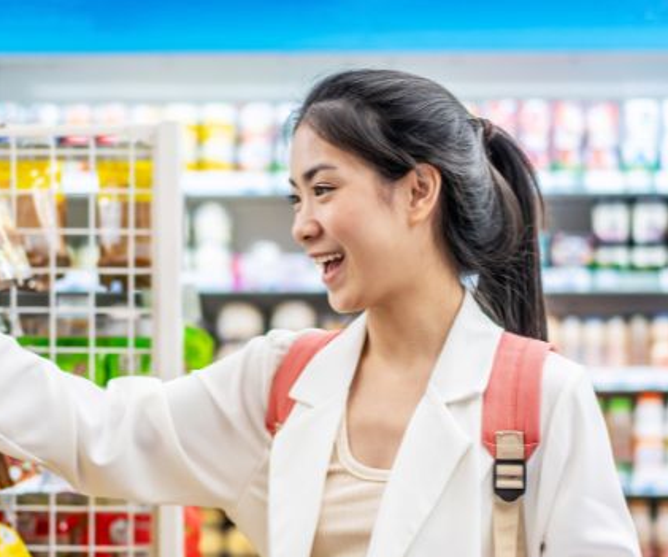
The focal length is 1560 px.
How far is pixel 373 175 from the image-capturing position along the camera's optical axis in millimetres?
2143

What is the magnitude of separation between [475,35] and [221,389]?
9.89 feet

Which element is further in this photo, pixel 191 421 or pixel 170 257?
pixel 170 257

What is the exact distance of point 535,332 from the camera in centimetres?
237

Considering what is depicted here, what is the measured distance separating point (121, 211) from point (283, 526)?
4.05 ft

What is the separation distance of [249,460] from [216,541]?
3.01m

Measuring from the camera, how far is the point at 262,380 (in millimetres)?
2314

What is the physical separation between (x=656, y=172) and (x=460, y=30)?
0.79m

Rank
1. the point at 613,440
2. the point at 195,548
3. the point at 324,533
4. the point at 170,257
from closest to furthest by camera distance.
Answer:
the point at 324,533, the point at 170,257, the point at 195,548, the point at 613,440

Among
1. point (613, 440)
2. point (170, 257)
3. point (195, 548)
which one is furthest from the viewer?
point (613, 440)

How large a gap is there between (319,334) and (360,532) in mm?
375

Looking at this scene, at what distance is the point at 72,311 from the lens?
3041 mm

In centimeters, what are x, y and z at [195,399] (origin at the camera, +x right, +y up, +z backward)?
(-20, -18, -229)

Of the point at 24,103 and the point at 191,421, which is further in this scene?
the point at 24,103

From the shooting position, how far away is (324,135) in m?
2.15

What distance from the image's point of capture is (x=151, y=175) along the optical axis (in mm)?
3144

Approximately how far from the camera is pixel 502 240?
7.55 feet

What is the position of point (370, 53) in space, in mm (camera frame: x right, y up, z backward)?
(118, 735, -5134)

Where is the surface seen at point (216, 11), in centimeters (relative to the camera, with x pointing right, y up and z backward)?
(-38, 86, -504)

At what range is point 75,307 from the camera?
10.1 ft

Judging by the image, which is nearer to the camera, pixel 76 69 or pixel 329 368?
pixel 329 368

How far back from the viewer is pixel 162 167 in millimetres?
3054

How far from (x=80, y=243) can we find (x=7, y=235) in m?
1.84
